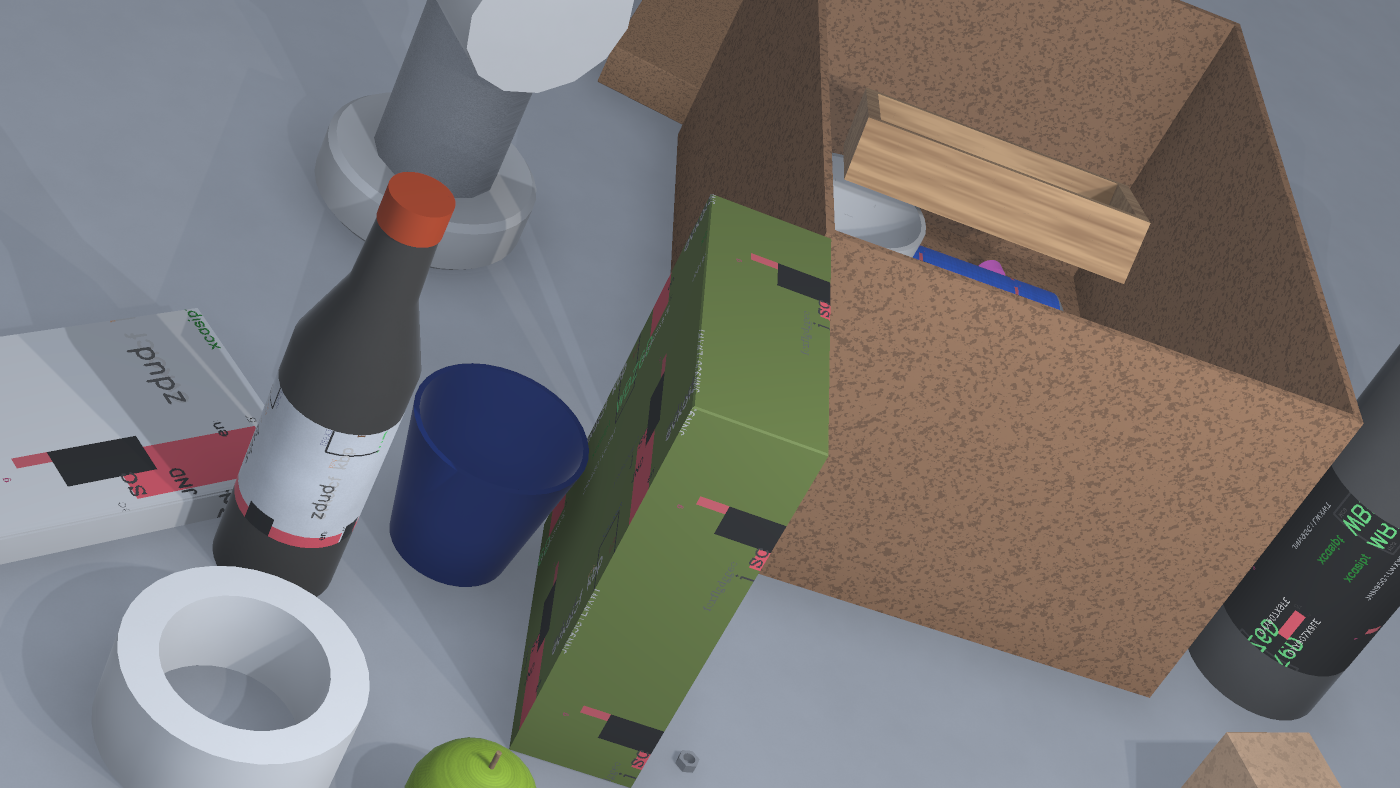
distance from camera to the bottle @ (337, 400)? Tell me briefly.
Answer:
Maybe 40.7 in.
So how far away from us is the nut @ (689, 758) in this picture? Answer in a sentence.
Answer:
Its depth is about 45.0 in.
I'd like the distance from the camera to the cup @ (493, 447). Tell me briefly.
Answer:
Close to 47.1 in.
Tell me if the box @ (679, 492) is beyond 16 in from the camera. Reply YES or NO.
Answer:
YES
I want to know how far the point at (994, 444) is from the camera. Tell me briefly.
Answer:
Roughly 47.5 in.
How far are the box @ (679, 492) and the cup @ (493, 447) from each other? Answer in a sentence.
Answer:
That's roughly 8.7 in.
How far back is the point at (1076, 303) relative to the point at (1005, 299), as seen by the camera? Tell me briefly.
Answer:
17.8 in, approximately.
